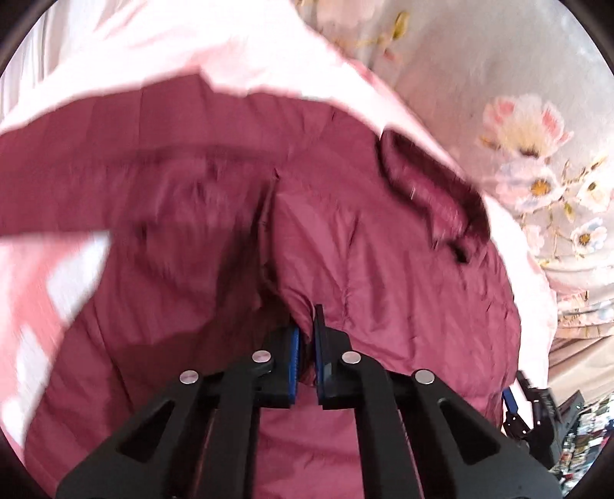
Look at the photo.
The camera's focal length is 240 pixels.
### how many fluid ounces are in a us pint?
16 fluid ounces

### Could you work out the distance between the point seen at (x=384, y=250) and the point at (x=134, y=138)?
~0.228 metres

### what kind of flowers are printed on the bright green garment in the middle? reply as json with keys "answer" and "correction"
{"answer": null, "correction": "the garment in the middle is plain dark maroon, not bright green, and the flowers are on the pale cloth under it"}

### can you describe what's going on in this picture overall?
a dark maroon garment is spread out on a surface covered with a pale floral cloth, with one sleeve stretching off to the left. a black gripper reaches in from the bottom, and its tips are at a bunched-up fold of the fabric. some dark equipment is partly visible at the lower right edge.

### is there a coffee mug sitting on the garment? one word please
no

